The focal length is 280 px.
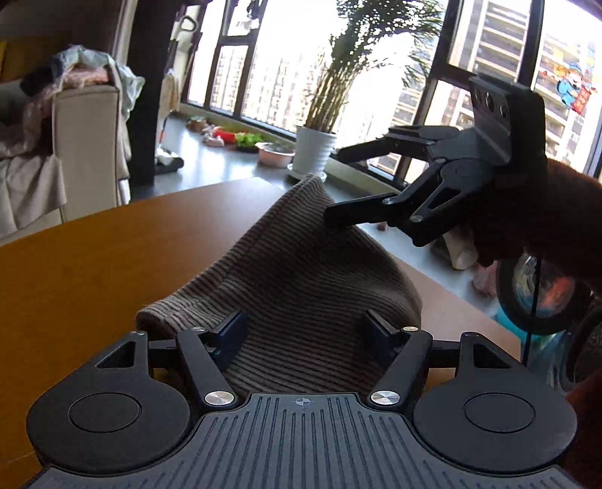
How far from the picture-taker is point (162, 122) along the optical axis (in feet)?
5.225

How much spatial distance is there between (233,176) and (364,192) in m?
1.004

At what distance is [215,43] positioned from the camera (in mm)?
2841

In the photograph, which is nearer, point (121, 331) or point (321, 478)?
point (321, 478)

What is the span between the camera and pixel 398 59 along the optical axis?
5.312ft

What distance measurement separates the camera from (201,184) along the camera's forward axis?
1722mm

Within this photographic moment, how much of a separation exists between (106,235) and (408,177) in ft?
6.836

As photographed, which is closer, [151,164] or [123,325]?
[123,325]

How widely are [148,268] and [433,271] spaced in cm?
158.4

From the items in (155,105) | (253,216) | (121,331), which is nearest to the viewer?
(121,331)

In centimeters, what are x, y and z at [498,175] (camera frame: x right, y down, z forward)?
(13.9, -5.1, 15.7)

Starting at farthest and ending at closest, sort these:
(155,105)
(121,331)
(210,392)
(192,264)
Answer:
1. (155,105)
2. (192,264)
3. (121,331)
4. (210,392)

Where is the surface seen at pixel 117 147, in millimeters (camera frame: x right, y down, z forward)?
(-682, -374, 828)

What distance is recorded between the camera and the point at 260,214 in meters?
0.399

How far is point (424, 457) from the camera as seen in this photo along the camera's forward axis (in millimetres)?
43

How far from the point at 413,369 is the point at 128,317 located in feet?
0.720

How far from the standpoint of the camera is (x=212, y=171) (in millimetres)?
1969

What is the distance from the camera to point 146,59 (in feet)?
3.321

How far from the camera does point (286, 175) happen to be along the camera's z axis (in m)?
2.219

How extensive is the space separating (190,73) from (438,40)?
11.362 ft

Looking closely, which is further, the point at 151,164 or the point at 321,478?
the point at 151,164

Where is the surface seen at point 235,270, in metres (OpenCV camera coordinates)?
(-0.039, 0.013, 0.163)

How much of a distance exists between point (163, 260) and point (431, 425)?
28.2 cm
